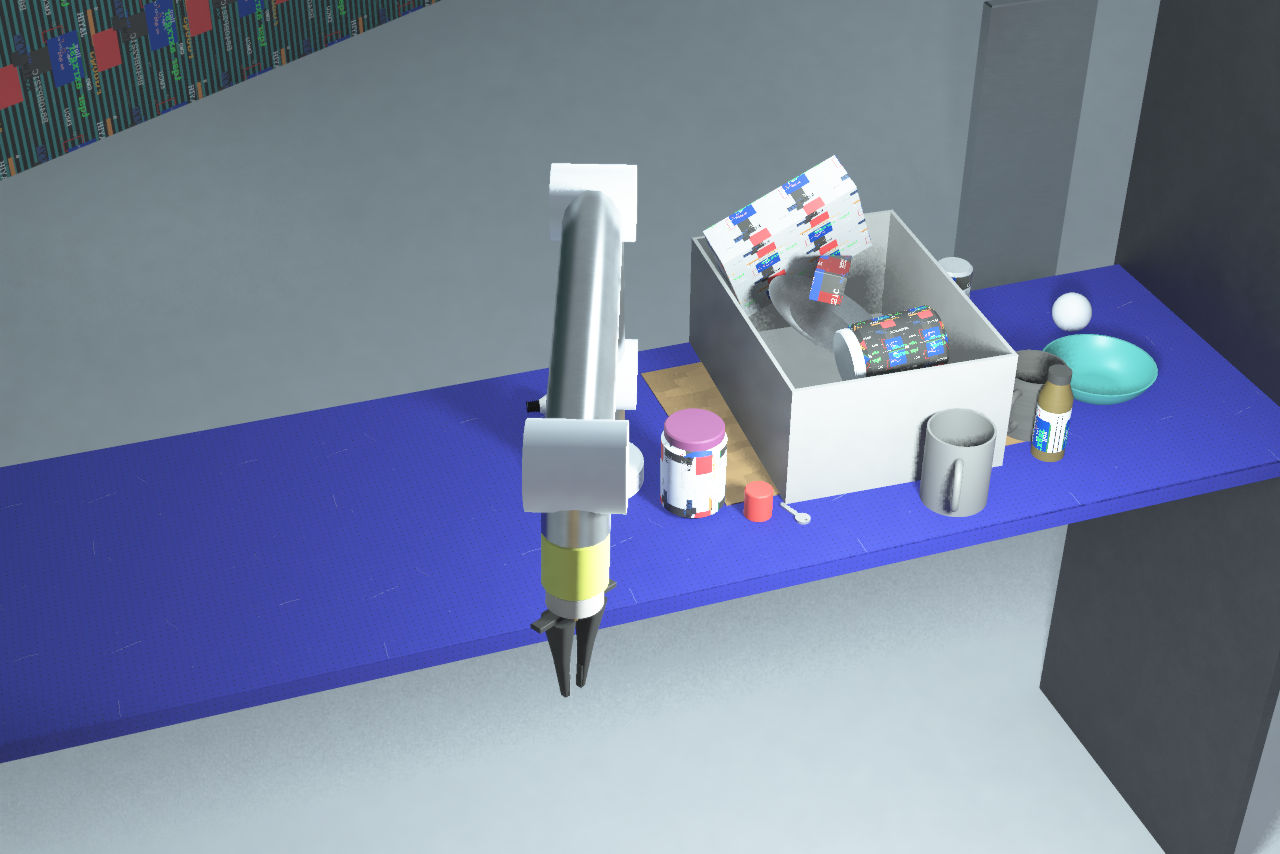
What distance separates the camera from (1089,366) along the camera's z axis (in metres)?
2.548

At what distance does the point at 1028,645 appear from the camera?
341.4 centimetres

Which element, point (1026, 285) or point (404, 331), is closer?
point (1026, 285)

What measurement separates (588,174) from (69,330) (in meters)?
2.648

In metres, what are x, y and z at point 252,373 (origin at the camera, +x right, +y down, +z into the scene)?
(-0.889, -0.123, 4.167)

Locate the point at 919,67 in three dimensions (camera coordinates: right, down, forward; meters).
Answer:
(0.861, -1.107, 5.598)

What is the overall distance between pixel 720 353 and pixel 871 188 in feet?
8.473

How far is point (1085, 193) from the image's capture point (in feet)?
16.132

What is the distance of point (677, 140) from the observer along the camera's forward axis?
517.2cm

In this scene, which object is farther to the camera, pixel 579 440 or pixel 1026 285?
pixel 1026 285

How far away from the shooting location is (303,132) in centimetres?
520.3

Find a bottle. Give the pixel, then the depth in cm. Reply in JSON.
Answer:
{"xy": [1053, 415], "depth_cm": 233.0}

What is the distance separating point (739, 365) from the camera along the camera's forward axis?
2390mm

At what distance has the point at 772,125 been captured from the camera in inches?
206.90

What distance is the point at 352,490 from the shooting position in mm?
2313

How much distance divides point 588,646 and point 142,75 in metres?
3.851

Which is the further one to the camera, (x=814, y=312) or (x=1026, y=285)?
(x=1026, y=285)

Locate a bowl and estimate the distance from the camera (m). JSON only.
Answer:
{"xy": [1104, 368], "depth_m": 2.544}

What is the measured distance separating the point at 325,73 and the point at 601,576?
4.108m
